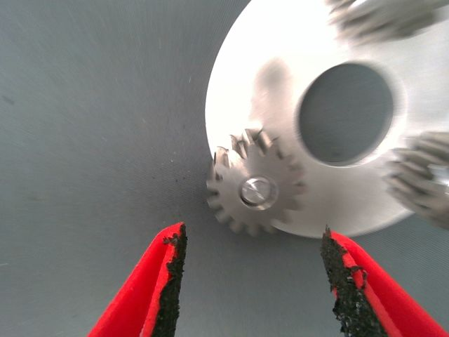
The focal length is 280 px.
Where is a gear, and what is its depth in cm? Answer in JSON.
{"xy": [255, 184], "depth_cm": 12.2}
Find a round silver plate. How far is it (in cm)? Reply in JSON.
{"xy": [284, 38], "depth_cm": 12.0}
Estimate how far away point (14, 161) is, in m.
0.143
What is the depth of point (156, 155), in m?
0.144
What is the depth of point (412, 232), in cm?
16.7
